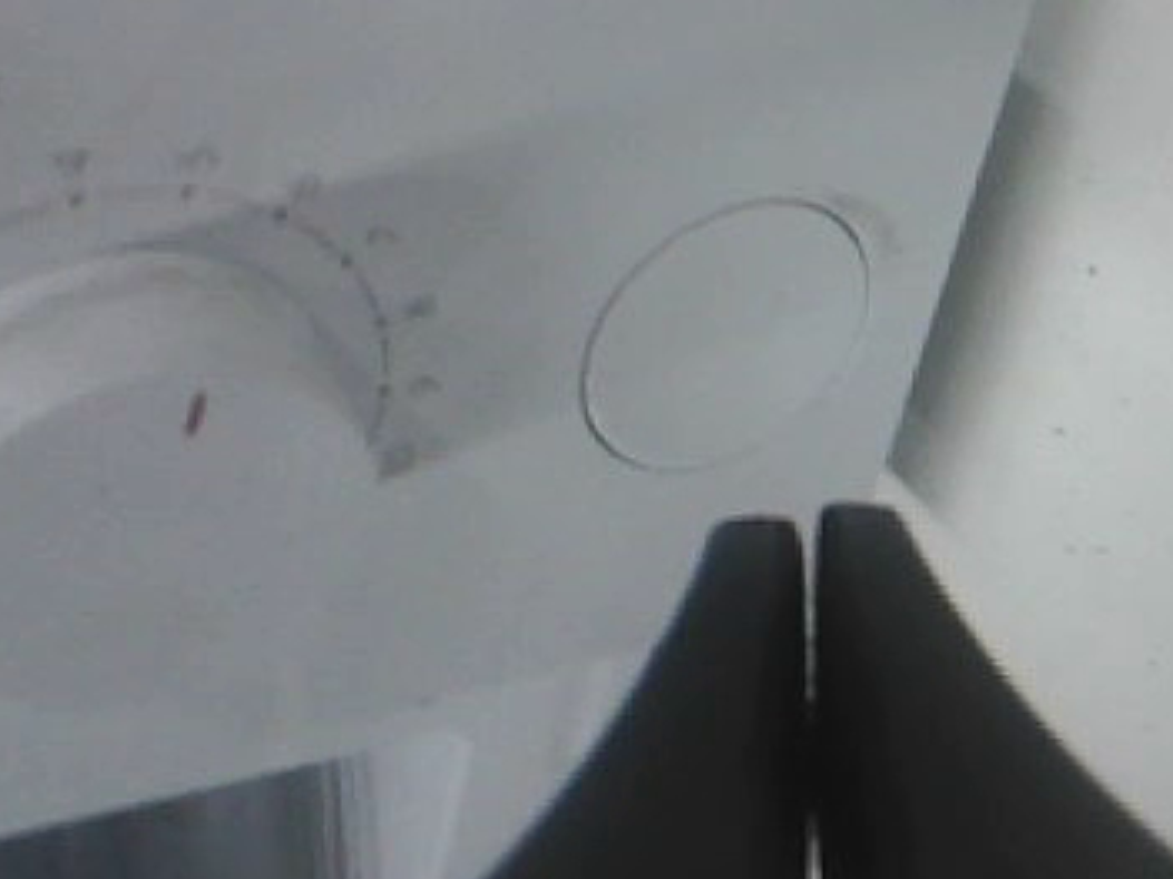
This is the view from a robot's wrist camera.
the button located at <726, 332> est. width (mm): 35
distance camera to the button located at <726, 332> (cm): 18
